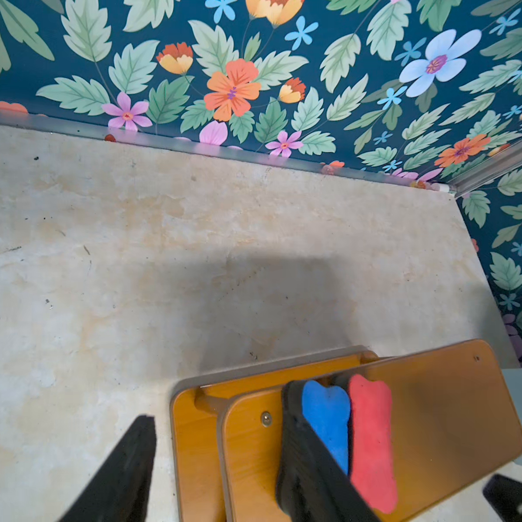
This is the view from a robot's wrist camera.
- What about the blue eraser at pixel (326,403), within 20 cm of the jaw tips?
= yes
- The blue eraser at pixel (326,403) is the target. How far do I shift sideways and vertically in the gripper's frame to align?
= 6.3 cm right and 6.5 cm down
